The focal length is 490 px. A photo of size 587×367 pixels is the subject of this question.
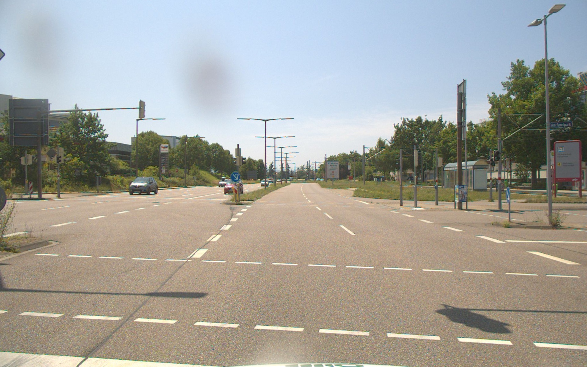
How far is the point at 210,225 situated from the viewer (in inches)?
656

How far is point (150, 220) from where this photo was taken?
59.5ft

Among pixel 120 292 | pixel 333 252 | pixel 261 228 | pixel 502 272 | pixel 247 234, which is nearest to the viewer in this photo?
pixel 120 292

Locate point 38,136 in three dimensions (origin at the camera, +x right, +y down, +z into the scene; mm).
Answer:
(-17926, -2880, 34111)

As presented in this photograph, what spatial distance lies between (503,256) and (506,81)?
5822 cm

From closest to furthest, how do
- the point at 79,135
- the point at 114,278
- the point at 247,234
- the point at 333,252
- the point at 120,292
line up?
1. the point at 120,292
2. the point at 114,278
3. the point at 333,252
4. the point at 247,234
5. the point at 79,135

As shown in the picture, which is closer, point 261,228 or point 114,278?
point 114,278

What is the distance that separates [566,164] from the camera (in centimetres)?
3346

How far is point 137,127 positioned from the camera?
6381 centimetres

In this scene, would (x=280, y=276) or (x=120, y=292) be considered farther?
(x=280, y=276)

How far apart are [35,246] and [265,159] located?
53.4 meters

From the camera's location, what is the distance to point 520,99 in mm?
65788

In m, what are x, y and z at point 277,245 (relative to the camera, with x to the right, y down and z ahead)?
(-0.50, 1.46, 11.63)

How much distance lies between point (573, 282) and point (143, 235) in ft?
33.5

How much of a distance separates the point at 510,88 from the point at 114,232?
195 feet

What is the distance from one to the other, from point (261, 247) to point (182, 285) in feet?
13.5

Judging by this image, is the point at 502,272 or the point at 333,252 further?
the point at 333,252

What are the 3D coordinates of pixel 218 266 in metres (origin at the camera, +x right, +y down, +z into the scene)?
(-1.42, 1.46, 8.75)

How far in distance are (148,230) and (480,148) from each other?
226ft

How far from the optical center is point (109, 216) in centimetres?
1989

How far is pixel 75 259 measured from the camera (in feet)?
30.9

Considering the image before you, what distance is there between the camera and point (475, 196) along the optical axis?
131 ft

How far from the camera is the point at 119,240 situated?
1227 centimetres
